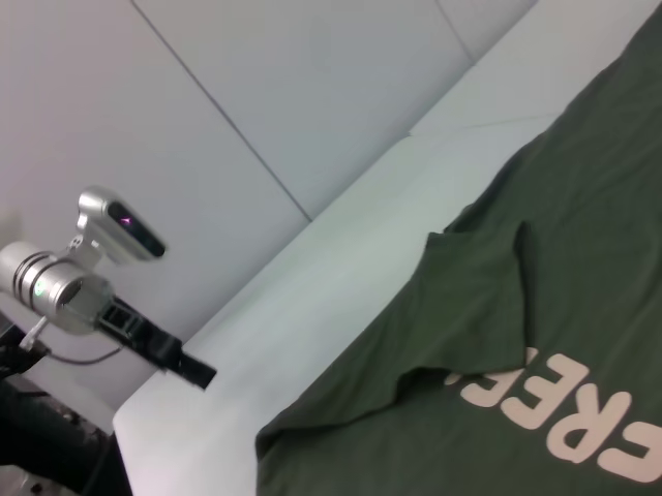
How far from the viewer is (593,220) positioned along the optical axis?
48.6 centimetres

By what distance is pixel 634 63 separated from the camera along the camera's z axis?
2.121 ft

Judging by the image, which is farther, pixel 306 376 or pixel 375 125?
pixel 375 125

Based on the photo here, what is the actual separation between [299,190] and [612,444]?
717 millimetres

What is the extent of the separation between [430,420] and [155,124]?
634 millimetres

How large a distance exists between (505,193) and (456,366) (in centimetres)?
22.6

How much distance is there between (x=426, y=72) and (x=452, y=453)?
78.1cm

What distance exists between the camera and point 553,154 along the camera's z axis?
60.6 cm

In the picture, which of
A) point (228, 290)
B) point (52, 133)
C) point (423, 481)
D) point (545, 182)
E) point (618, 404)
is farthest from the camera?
point (228, 290)

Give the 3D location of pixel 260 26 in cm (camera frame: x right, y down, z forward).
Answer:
(-11.4, -33.1, 93.2)

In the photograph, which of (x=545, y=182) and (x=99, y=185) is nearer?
(x=545, y=182)

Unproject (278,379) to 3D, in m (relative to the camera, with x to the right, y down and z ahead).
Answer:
(-0.060, 0.133, 0.644)

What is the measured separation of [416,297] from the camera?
0.556 m

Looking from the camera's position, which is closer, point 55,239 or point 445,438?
point 445,438

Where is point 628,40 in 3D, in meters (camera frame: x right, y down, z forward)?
(0.328, -0.237, 0.714)

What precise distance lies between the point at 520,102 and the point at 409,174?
0.550 ft

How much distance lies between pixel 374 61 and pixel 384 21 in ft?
0.213

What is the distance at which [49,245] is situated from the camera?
2.816 feet

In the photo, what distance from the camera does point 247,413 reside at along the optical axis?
2.067ft

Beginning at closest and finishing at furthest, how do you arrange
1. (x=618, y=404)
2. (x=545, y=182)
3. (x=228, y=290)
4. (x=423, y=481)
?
(x=618, y=404) < (x=423, y=481) < (x=545, y=182) < (x=228, y=290)

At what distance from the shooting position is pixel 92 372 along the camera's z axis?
90.1cm

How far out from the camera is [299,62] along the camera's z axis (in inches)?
37.88

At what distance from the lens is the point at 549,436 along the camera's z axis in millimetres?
357
